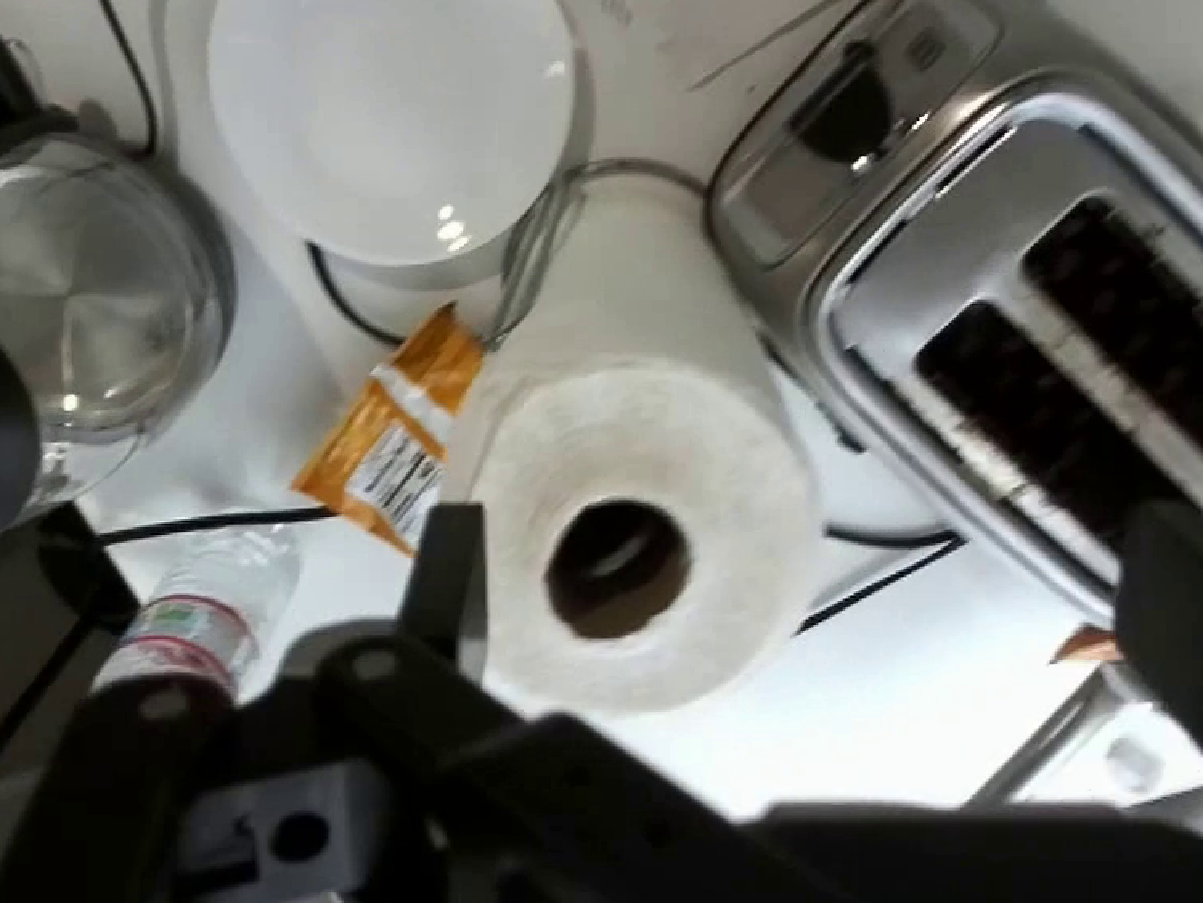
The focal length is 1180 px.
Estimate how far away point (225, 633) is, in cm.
56.7
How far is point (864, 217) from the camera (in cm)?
41.3
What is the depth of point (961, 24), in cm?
45.8
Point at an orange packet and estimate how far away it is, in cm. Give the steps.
Position in the image: (371, 474)
Edge pixels: (352, 520), (463, 328)
Span in pixels = √((463 - 352)² + (520 - 328)²) = 222 px
Physical span ≈ 12.0 cm
Depth = focal length × physical span / span in pixels = 1180 × 12.0 / 222 = 63.8 cm
